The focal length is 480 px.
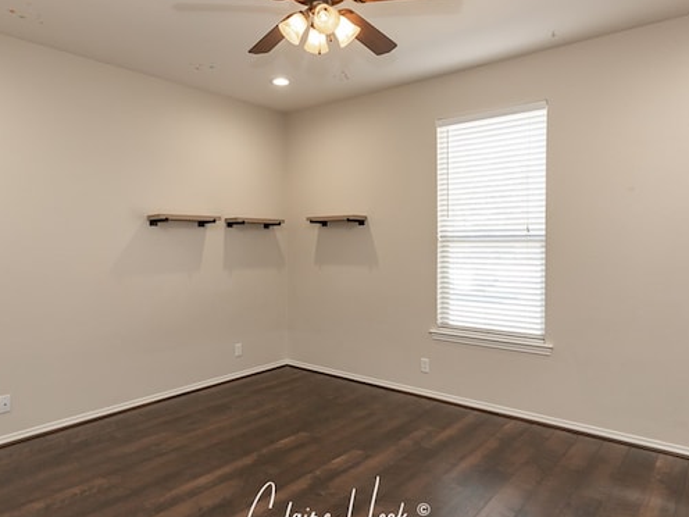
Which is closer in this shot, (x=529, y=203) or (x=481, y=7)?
(x=481, y=7)

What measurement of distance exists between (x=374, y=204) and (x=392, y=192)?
233mm

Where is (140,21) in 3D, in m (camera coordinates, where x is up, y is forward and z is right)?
(1.50, 3.06, -1.29)

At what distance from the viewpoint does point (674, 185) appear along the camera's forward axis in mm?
3063

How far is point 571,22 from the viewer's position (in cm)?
310

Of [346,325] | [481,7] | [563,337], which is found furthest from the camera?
[346,325]

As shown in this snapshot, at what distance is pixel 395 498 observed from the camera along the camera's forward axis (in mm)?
2552

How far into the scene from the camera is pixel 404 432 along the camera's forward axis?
3.43 m

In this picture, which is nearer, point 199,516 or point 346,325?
point 199,516

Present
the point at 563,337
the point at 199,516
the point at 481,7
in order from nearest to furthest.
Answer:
the point at 199,516, the point at 481,7, the point at 563,337

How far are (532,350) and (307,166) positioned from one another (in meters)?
2.88

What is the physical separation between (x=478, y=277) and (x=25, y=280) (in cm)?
339

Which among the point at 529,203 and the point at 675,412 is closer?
the point at 675,412

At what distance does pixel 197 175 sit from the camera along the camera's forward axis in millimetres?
4472

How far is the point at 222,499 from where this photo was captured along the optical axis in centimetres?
255

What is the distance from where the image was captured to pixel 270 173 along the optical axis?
517 cm

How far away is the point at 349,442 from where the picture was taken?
327 centimetres

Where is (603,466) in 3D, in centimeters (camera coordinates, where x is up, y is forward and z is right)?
(-126, 291, 157)

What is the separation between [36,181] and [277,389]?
101 inches

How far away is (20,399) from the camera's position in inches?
132

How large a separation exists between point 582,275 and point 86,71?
13.0 feet

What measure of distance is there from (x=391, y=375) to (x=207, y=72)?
3.10 m

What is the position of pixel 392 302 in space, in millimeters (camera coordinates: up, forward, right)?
(-407, 4471, 445)
